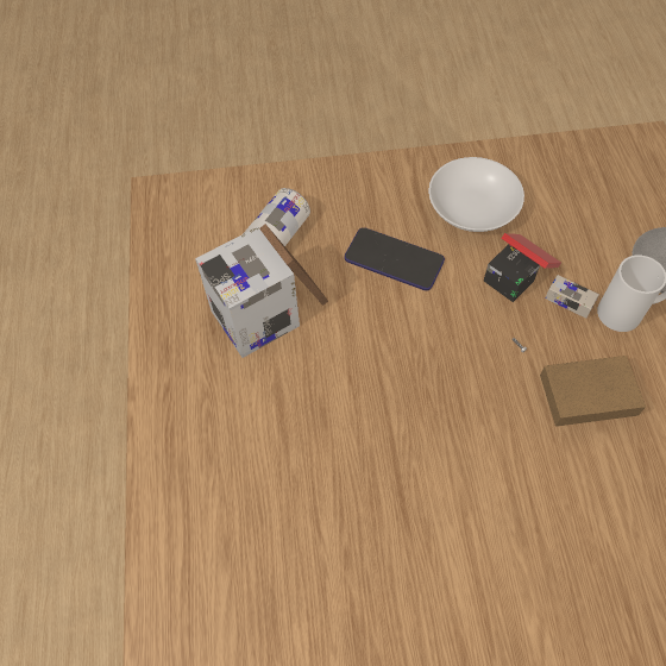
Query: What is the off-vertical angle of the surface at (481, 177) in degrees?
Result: 52
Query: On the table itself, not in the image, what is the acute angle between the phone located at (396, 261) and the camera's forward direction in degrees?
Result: 63
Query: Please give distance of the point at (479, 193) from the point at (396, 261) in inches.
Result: 8.3
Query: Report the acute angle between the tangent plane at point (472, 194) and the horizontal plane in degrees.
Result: 0
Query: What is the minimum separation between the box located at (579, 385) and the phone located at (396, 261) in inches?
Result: 8.7
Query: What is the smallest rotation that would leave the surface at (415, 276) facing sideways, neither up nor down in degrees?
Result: 89
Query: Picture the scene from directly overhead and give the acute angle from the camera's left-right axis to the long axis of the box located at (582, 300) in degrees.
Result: 33
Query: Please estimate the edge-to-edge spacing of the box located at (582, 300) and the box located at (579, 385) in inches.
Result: 3.4
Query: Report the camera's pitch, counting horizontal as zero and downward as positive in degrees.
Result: 60
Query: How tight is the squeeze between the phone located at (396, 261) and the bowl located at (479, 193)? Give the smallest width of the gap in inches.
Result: 2.0
